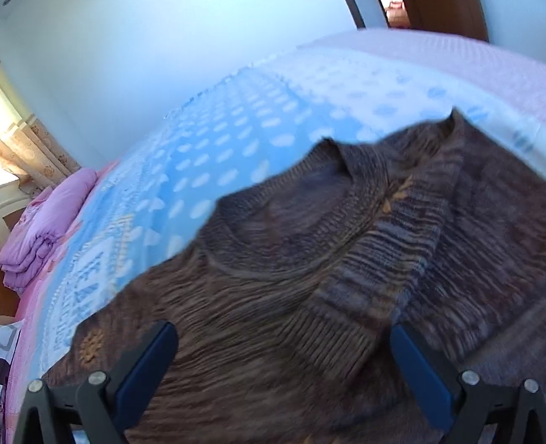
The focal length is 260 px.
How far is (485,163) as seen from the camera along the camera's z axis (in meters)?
0.148

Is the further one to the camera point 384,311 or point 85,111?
point 85,111

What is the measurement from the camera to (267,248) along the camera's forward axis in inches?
7.76

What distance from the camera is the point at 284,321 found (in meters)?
0.148

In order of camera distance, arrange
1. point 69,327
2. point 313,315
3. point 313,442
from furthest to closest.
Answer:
point 69,327 → point 313,315 → point 313,442

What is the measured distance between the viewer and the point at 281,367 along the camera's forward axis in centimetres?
13.0

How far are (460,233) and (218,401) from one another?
0.188 meters

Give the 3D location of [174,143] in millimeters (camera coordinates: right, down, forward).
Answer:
(-242, -200, 582)

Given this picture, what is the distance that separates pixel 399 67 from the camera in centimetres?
36.8

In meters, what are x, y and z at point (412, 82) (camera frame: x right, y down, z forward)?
(0.207, -0.219, 0.305)

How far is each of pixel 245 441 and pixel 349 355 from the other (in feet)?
0.268

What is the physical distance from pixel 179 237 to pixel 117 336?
0.137 m

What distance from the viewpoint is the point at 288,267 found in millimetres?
175

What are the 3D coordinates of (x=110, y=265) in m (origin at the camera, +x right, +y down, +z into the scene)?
(-0.248, 0.059, 0.327)

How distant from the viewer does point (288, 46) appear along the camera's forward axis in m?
1.669

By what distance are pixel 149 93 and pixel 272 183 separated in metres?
1.965

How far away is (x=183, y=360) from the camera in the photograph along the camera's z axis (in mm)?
164

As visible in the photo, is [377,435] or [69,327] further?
[69,327]

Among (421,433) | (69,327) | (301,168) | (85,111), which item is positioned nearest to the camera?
(421,433)

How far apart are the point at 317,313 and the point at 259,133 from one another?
30.8 cm

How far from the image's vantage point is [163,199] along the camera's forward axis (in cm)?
38.3

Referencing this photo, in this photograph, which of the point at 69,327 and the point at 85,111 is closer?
the point at 69,327

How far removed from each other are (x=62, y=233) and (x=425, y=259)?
0.975 m
